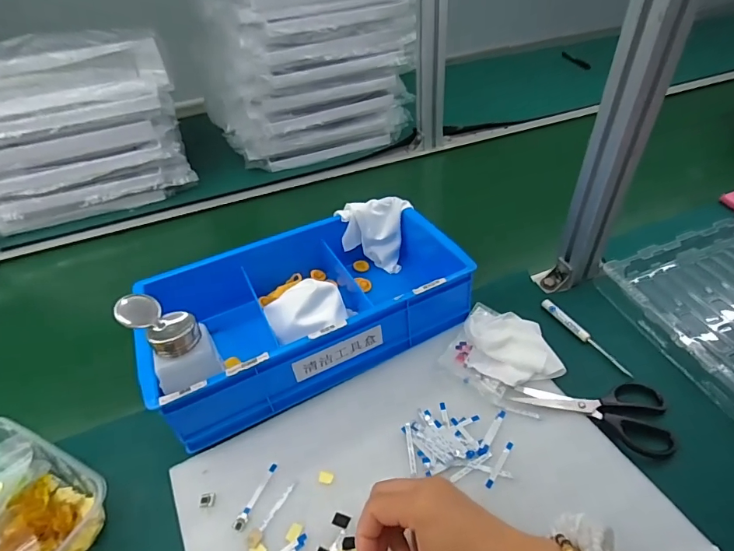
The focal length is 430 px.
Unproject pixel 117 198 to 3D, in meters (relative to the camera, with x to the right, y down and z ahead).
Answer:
(-0.416, -0.129, 0.758)

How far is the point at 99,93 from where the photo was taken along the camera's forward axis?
69.2cm

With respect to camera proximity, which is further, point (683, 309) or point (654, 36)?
point (683, 309)

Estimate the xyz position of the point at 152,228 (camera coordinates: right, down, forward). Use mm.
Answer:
(-394, -87, 831)

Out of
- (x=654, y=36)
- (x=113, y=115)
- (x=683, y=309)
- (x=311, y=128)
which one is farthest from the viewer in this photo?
(x=311, y=128)

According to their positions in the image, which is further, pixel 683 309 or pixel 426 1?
pixel 426 1

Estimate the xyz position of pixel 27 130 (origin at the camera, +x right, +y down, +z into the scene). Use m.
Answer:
(-0.497, -0.214, 0.676)

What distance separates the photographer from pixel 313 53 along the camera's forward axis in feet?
2.429

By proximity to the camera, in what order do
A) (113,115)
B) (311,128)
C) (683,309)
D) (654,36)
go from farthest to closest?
(311,128)
(113,115)
(683,309)
(654,36)

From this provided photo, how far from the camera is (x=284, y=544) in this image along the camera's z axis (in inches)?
14.65

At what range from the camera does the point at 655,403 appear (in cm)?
42.4

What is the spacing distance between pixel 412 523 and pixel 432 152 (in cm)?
71.7

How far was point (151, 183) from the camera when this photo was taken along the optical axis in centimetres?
76.8

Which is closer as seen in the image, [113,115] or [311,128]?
[113,115]

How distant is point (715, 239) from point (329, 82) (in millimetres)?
668

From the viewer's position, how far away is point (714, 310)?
50.4 cm

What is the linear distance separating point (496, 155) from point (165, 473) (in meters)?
0.708

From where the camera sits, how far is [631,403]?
0.423 meters

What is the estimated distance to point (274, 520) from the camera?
1.265 ft

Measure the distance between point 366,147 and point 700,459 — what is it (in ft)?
2.421

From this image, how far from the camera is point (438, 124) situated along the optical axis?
2.781 ft

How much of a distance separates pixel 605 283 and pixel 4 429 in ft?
2.197

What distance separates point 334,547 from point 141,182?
25.73 inches
